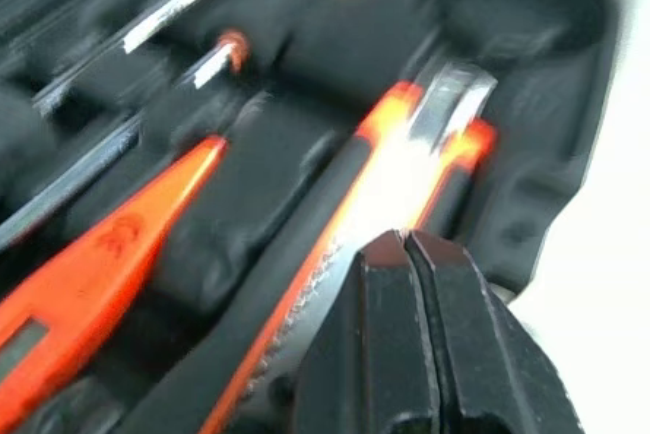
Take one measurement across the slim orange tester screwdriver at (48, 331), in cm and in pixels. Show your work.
Physical size ≈ 1.9 cm
Edges: (11, 293), (81, 366)
Size in the image = sqrt((81 - 11)^2 + (366 - 293)^2) = 101 px
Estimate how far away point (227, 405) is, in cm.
8.7
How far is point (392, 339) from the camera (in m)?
0.064
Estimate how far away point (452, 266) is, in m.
0.078
